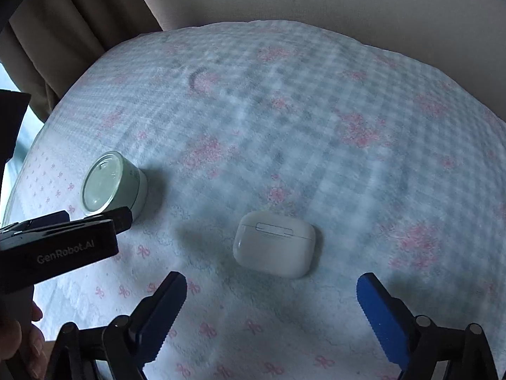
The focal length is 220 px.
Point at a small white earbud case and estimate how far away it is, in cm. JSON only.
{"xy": [276, 245], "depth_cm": 15.0}
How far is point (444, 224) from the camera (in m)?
0.143
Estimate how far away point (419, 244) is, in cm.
14.3
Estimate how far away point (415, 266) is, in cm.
13.9
